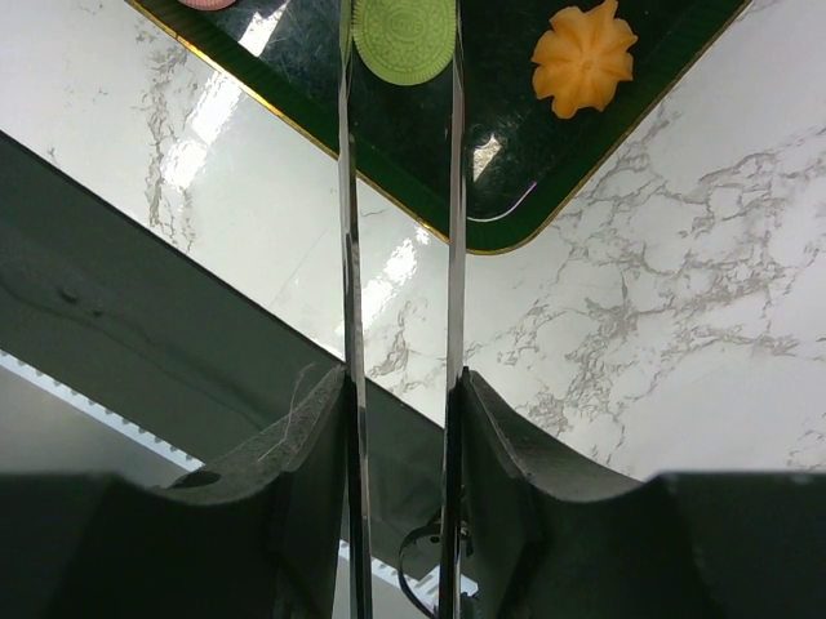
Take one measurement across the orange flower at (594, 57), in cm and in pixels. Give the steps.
True span ~ 3.5 cm
Endpoints: (539, 67), (627, 52)
Span in the image = sqrt((627 - 539)**2 + (67 - 52)**2) = 89 px
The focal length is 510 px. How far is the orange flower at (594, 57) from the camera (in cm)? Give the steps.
Distance from the camera = focal length * true span / span in the image = 510 * 3.5 / 89 = 20.1 cm
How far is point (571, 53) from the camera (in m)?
0.20
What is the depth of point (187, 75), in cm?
22.4
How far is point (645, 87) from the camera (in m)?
0.20
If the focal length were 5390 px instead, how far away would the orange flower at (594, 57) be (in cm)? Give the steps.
Distance from the camera = focal length * true span / span in the image = 5390 * 3.5 / 89 = 212.0 cm
